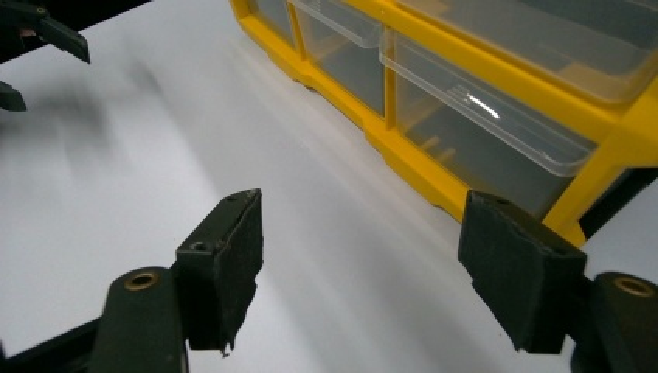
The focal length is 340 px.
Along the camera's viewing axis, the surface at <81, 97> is 39.0 cm out.
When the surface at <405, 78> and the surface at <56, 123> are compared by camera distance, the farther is the surface at <56, 123>.
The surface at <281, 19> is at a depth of 32.3 cm.
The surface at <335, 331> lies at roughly 19.8 cm from the camera.
